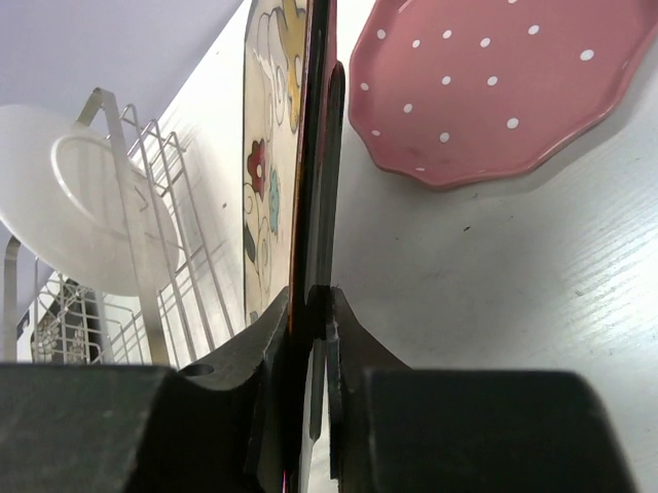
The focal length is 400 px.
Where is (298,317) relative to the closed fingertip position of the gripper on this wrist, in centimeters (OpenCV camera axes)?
(-0.2, 0.2, -3.6)

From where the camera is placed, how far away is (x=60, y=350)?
0.645 metres

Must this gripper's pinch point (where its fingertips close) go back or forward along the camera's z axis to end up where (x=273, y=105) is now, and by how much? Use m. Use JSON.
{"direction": "forward", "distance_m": 0.041}

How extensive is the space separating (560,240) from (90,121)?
0.461 m

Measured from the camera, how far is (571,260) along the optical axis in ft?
0.718

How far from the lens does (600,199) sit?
0.704ft

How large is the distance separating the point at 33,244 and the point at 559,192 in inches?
13.64

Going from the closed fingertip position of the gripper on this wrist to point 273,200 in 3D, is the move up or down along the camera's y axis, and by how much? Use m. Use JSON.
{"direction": "up", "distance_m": 0.043}

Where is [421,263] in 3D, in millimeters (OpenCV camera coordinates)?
(63, 7, 277)

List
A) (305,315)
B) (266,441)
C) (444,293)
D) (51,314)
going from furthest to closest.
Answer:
(51,314), (444,293), (305,315), (266,441)

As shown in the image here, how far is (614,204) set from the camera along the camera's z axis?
0.689ft

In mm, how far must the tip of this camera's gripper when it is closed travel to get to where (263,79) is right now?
123

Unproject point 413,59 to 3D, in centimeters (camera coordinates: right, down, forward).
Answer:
(6.2, -14.3, 29.6)

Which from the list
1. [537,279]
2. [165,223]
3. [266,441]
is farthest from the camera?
[165,223]

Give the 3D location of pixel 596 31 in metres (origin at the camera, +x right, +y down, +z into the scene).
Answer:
(0.147, -0.122, 0.220)

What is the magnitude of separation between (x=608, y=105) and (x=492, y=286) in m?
0.113

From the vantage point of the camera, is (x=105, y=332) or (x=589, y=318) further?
(x=105, y=332)

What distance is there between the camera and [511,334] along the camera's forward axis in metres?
0.232

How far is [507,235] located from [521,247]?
1.1cm

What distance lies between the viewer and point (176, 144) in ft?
1.690

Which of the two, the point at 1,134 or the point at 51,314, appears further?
the point at 51,314

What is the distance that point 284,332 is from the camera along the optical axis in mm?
103

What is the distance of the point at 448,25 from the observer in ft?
0.922

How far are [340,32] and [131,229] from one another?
25.1cm

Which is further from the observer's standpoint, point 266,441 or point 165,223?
point 165,223

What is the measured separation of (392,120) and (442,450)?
0.295m

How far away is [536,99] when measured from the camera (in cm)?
23.5
